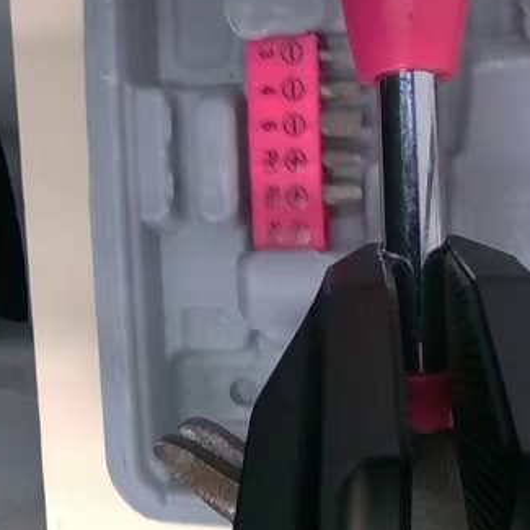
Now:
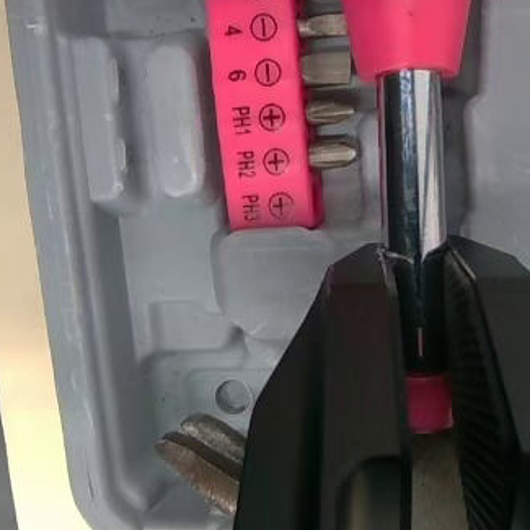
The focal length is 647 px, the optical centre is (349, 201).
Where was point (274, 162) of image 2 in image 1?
[295, 197]
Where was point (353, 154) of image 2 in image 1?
[359, 193]
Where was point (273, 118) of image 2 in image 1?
[296, 161]
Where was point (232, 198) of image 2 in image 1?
[258, 224]
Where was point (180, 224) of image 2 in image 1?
[213, 243]
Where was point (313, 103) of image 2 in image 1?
[330, 151]
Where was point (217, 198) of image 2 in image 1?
[244, 223]
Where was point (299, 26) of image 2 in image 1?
[321, 90]
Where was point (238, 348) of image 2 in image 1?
[253, 350]
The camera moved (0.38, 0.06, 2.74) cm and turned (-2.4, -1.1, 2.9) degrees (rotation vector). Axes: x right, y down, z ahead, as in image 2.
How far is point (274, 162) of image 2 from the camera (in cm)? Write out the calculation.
Match in image 1: (295, 197)
Lens distortion: small
Without the rotation = (295, 197) rotated by (2.4, 1.1, -2.9) degrees = (307, 172)
Shift in x = 307 − 274 = 33 px
Pixels from centre = 307 − 349 = -42 px
Depth = (focal length × move right − pixels from centre × move ahead) / shift = (647 × 0.38 − (-42) × 2.74) / 33 = (245.86 − (-115.08)) / 33 = 360.94 / 33 = 10.9 cm
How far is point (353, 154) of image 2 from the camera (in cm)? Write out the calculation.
Match in image 1: (359, 193)
Lens distortion: small
Without the rotation = (359, 193) rotated by (2.4, 1.1, -2.9) degrees = (370, 165)
Shift in x = 370 − 353 = 17 px
Pixels from centre = 370 − 349 = 21 px
Depth = (focal length × move right − pixels from centre × move ahead) / shift = (647 × 0.38 − 21 × 2.74) / 17 = (245.86 − 57.54) / 17 = 188.32 / 17 = 11.1 cm
